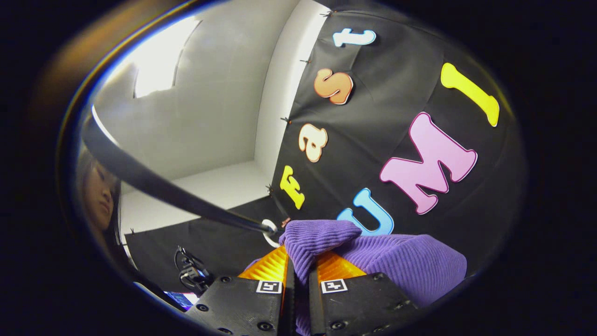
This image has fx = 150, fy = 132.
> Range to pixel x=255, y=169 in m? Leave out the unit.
2.32
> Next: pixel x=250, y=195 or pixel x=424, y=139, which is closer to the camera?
pixel x=424, y=139
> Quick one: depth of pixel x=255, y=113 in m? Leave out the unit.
1.96
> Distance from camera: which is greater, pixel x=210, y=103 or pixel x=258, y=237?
pixel x=210, y=103
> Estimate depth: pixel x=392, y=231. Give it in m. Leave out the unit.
0.48
